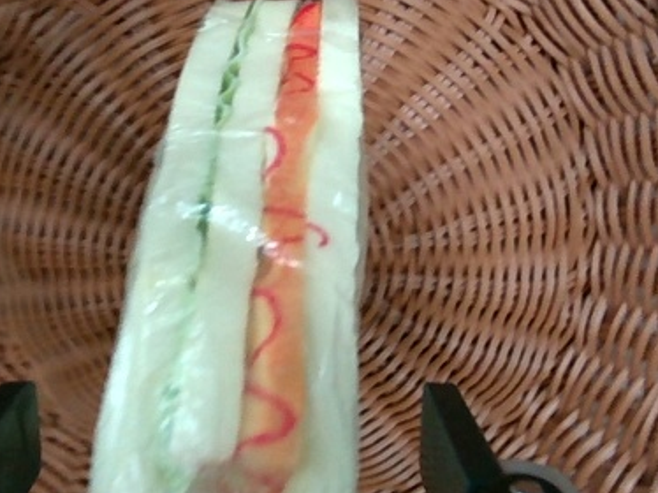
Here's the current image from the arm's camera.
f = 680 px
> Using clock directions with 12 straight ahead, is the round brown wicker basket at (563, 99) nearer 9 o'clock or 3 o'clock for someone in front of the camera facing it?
9 o'clock
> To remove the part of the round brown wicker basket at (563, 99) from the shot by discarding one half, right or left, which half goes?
right
